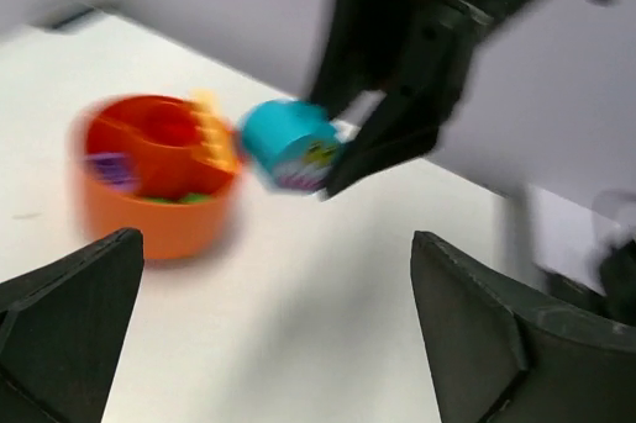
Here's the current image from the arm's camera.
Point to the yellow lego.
(210, 137)
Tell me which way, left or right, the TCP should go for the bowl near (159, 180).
left
